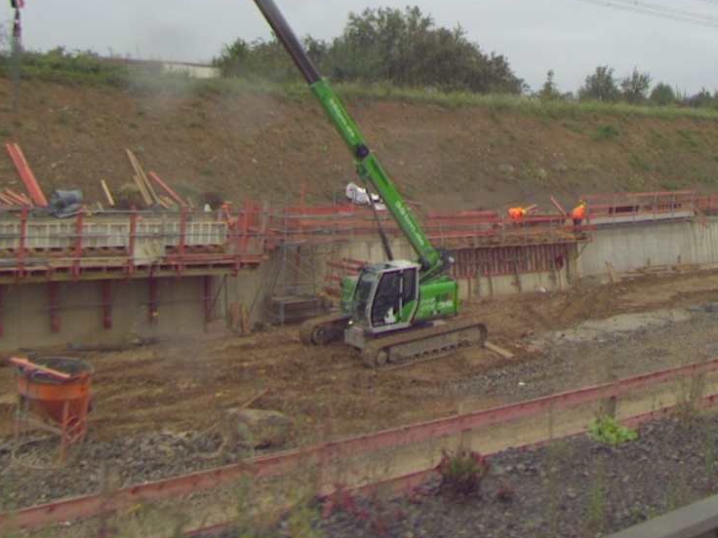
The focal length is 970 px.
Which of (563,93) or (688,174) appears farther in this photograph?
(563,93)

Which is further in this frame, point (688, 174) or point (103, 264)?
point (688, 174)

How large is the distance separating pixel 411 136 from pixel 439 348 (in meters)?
22.0

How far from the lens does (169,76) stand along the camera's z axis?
4501 cm

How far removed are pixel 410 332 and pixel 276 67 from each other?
2584 centimetres

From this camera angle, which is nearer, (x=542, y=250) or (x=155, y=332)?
(x=155, y=332)

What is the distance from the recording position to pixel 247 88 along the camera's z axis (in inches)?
1856

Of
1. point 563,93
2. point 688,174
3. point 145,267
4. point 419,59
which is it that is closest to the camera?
point 145,267

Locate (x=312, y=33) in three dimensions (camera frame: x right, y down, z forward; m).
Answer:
(-3.57, -17.82, 74.97)

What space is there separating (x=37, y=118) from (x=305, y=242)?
12.5m

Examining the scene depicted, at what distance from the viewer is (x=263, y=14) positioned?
25936 mm

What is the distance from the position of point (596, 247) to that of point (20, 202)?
2755 cm

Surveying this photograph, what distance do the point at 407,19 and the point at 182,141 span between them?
40.9 metres

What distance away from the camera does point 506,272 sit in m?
44.1

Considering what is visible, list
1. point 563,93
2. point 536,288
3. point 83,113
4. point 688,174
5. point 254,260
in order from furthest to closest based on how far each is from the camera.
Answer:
point 563,93 > point 688,174 > point 536,288 > point 83,113 > point 254,260

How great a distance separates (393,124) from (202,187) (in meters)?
14.3

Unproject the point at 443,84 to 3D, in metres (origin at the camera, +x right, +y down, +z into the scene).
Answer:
(6.11, -12.73, 68.38)

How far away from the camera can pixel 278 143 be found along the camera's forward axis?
44014mm

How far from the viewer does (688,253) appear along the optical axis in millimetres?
52891

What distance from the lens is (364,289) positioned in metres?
28.6

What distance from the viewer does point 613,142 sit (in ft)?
194

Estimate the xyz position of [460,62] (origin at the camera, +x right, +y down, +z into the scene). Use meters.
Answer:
(7.52, -14.43, 69.41)

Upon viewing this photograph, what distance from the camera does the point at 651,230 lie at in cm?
5095
